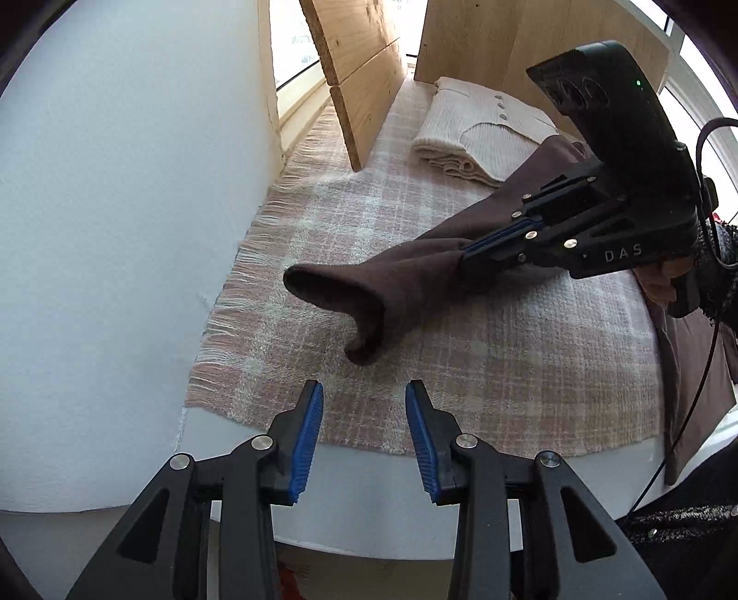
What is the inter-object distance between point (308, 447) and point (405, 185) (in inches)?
8.88

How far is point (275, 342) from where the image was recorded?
0.538 ft

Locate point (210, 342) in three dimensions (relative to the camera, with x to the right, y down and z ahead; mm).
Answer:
(-98, 20, 159)

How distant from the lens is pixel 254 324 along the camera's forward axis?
0.17 meters

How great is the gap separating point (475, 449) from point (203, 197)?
183 millimetres

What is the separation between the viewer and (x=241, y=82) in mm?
130

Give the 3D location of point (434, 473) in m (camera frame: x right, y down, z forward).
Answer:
(0.019, 0.045, 0.068)

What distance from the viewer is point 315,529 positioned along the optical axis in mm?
118

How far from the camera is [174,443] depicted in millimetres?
128

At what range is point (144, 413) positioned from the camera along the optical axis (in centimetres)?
10.8

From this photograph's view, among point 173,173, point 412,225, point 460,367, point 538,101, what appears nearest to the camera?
point 173,173

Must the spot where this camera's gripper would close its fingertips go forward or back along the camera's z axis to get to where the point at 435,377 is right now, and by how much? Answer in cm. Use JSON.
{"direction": "forward", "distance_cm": 3.1}

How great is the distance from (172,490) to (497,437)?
0.536 feet

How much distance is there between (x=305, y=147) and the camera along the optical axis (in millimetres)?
254

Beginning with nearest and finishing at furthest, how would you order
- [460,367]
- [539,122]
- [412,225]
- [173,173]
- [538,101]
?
[173,173] < [460,367] < [412,225] < [539,122] < [538,101]

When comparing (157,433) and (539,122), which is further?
(539,122)

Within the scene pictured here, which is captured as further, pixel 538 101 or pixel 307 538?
pixel 538 101

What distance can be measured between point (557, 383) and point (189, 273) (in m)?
0.25

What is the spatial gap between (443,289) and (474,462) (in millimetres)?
125

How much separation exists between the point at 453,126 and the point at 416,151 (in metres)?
0.06

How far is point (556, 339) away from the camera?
177 mm

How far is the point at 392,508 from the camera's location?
0.13m

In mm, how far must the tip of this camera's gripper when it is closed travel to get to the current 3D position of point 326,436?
42

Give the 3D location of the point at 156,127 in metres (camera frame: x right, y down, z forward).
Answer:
(-0.101, -0.088, 0.085)

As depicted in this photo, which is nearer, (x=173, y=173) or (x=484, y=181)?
(x=173, y=173)

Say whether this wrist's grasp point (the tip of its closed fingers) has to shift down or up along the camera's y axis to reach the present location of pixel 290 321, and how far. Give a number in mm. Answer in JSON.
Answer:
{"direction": "up", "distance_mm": 29}

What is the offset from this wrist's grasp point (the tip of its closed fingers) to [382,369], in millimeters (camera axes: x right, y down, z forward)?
(9, -1, 31)
